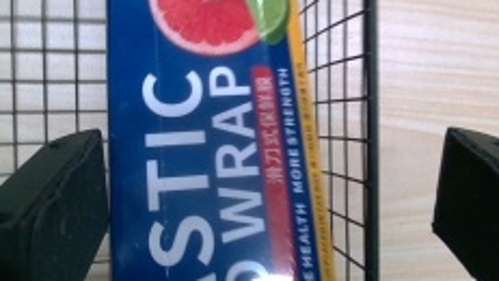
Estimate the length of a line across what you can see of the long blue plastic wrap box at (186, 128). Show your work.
Physical span ≈ 4.7 cm
Edge pixels: (108, 130), (313, 125)
Span in pixels = √((313 − 108)² + (130 − 125)²) = 205 px
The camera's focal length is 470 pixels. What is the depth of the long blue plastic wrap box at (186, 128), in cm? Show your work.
Distance = focal length × physical span ÷ span in pixels = 470 × 4.7 ÷ 205 = 10.8 cm
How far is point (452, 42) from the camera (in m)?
0.233
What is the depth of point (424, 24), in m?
0.230
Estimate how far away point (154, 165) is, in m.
0.104
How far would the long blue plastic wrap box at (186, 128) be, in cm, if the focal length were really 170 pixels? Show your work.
Distance = focal length × physical span ÷ span in pixels = 170 × 4.7 ÷ 205 = 3.9 cm
